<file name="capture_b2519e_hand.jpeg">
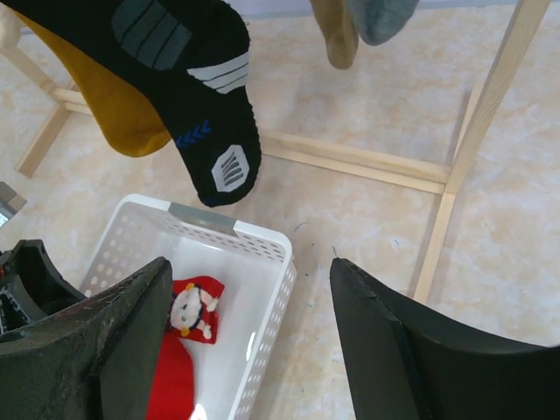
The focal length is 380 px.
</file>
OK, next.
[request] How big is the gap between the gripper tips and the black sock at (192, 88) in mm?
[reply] 205 mm.
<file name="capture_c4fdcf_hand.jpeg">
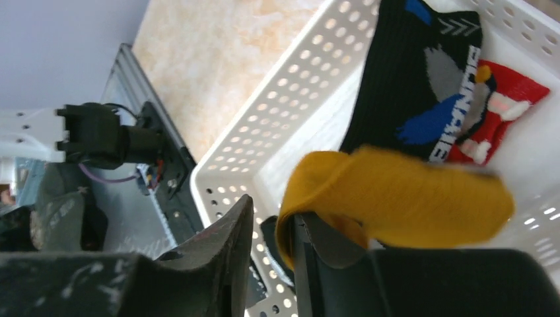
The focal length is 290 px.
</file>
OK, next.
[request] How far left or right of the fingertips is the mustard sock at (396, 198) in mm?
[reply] Right 56 mm.
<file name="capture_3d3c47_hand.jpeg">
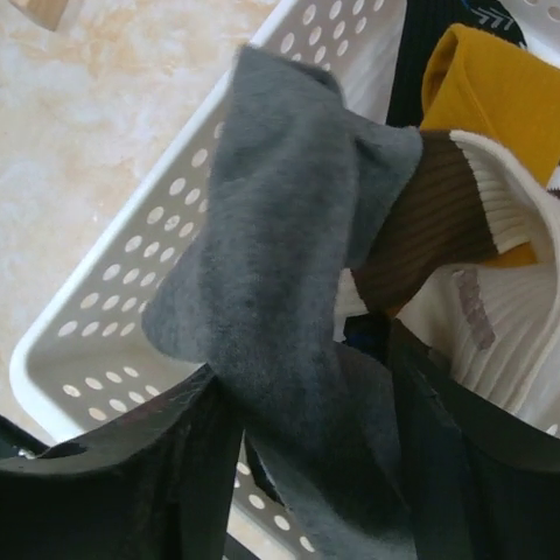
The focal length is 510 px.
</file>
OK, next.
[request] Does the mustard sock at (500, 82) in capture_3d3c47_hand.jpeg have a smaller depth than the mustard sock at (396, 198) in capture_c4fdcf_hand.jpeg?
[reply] No.
